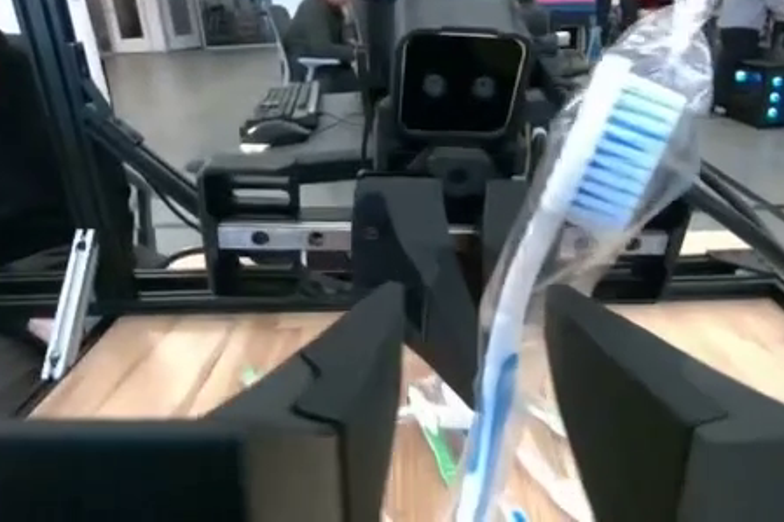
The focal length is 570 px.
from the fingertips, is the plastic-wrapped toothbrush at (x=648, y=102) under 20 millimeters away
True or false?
false
